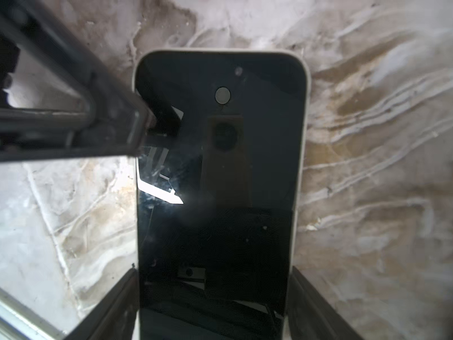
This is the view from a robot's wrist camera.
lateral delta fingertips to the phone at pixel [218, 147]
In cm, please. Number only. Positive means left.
-0.4

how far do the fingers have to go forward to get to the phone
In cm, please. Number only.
2.9

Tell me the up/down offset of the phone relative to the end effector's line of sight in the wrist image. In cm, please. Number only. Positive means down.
-5.3

